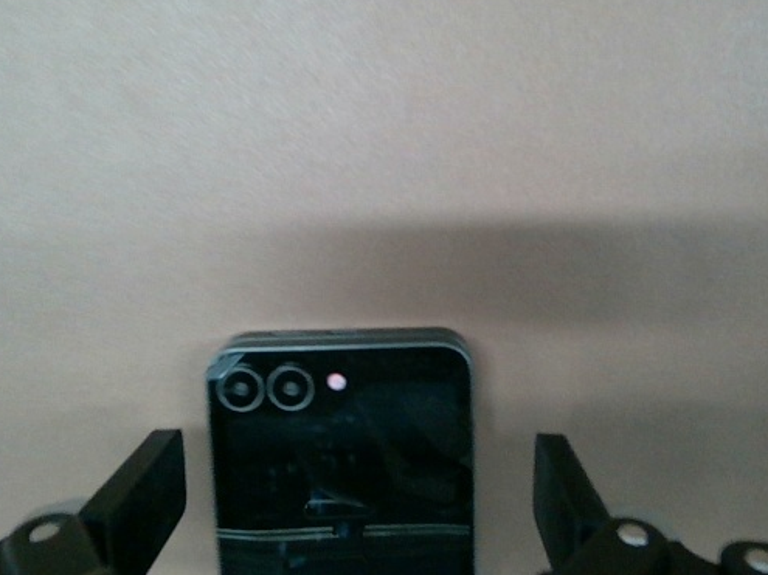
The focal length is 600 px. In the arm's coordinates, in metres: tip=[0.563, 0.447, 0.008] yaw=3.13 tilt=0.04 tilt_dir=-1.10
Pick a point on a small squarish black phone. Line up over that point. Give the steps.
Small squarish black phone: at (342, 468)
Where the gripper would land: (364, 448)
Error right in the image ~ -0.006 m
Error up in the image ~ -0.005 m
Image right, in the arm's axes = (cos(yaw), sin(yaw)) = (cos(3.13), sin(3.13)) = (-1.000, 0.012)
Image up, in the arm's axes = (-sin(yaw), cos(yaw)) = (-0.012, -1.000)
Move = error right * image right + error up * image up = -0.006 * (-1.000, 0.012) + (-0.005) * (-0.012, -1.000) = (0.006, 0.005) m
Goal = tip + move = (0.563, 0.447) + (0.006, 0.005) = (0.569, 0.452) m
Length of the move = sqrt(0.006**2 + 0.005**2) = 0.008 m
Already lined up (within 0.02 m)? 0.008 < 0.02, so yes
